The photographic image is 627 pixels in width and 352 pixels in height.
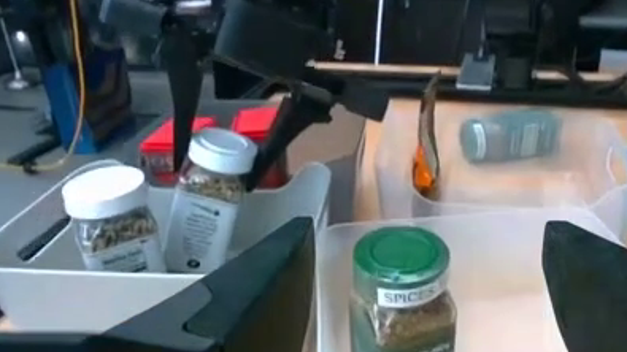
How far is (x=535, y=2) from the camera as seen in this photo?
631 millimetres

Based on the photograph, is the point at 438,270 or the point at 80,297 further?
the point at 80,297

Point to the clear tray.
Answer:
[334, 260]

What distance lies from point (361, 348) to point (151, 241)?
0.154 m

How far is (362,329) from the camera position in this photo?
236 mm

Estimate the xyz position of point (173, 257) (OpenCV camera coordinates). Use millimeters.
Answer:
(-93, 55, 363)

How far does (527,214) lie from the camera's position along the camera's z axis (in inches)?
13.20

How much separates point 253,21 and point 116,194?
0.415 feet

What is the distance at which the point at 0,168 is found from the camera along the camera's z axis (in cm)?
263.3

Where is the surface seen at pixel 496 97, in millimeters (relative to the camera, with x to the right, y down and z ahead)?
(260, -112, 705)

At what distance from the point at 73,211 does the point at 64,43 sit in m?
2.443

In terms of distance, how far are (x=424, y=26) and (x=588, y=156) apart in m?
0.774

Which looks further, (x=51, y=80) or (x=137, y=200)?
(x=51, y=80)

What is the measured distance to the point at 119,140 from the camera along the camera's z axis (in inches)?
113.35

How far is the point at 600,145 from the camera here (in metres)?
0.439

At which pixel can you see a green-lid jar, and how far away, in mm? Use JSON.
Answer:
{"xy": [402, 300], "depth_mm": 219}

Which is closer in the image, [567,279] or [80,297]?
[567,279]

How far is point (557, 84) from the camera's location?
70.6cm

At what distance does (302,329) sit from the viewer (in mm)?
96
